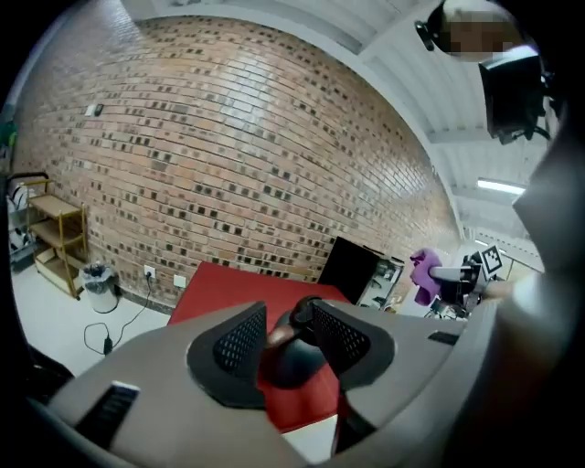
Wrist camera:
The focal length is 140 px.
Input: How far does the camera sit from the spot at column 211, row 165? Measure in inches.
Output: 27.1 in
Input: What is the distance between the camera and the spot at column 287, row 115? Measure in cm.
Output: 72.1 cm
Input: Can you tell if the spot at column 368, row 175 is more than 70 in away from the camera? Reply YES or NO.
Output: NO
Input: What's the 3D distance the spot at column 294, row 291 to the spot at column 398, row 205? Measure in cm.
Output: 137.4 cm
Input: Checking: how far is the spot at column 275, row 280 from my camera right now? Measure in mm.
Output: 683 mm
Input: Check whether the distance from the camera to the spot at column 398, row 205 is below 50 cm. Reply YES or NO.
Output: NO
